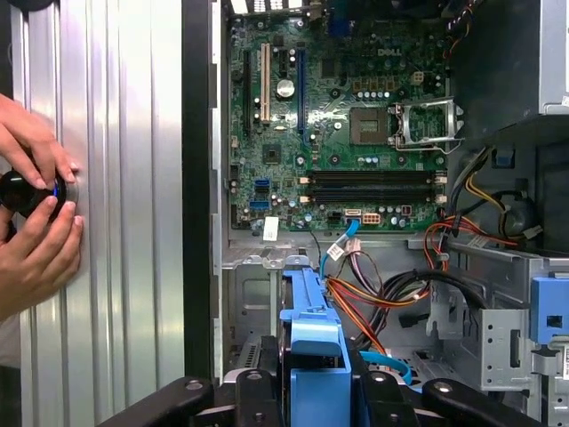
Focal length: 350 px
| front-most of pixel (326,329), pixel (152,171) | Pixel (326,329). |
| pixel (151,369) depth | 43.1 cm. |
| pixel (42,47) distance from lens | 42.3 cm. |
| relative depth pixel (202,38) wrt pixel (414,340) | -17.5 cm. |
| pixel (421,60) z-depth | 39.5 cm. |
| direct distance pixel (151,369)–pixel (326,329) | 38.3 cm. |
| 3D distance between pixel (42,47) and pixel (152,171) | 20.2 cm. |
